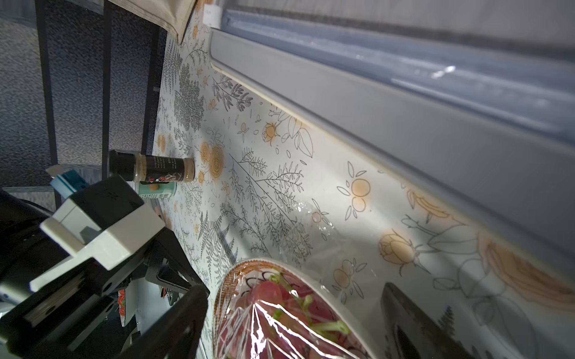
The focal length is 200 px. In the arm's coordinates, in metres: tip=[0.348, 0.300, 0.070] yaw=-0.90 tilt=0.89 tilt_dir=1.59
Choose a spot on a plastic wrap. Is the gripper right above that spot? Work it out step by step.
Plastic wrap: at (274, 317)
Spot straight below the gripper: (351, 263)
Offset right in the image: about -0.028 m
Offset up in the image: about -0.027 m
Image right, in the arm's axes = (cos(yaw), sin(yaw)) = (cos(-0.90), sin(-0.90)) = (0.622, -0.783)
Image up, in the arm's axes = (-sin(yaw), cos(yaw)) = (0.783, 0.622)
Move = offset right * image right + offset up * image up = -0.028 * (0.622, -0.783) + (-0.027) * (0.783, 0.622) = (-0.039, 0.005) m
Target = tip + move = (0.348, 0.300) + (-0.039, 0.005) = (0.309, 0.305) m
Length of the move = sqrt((-0.039)^2 + 0.005^2) = 0.039 m
Lined up (within 0.02 m)? 0.039 >= 0.02, so no
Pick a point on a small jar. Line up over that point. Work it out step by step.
Small jar: at (144, 168)
Spot straight below the gripper: (351, 263)
Offset right in the image: about -0.288 m
Offset up in the image: about 0.070 m
Image right, in the arm's axes = (cos(yaw), sin(yaw)) = (cos(-0.90), sin(-0.90)) = (0.622, -0.783)
Image up, in the arm's axes = (-sin(yaw), cos(yaw)) = (0.783, 0.622)
Move = offset right * image right + offset up * image up = -0.288 * (0.622, -0.783) + 0.070 * (0.783, 0.622) = (-0.124, 0.269) m
Target = tip + move = (0.348, 0.300) + (-0.124, 0.269) = (0.224, 0.569) m
Length of the move = sqrt((-0.124)^2 + 0.269^2) = 0.296 m
Lined up before moving (within 0.02 m)? 0.296 >= 0.02, so no
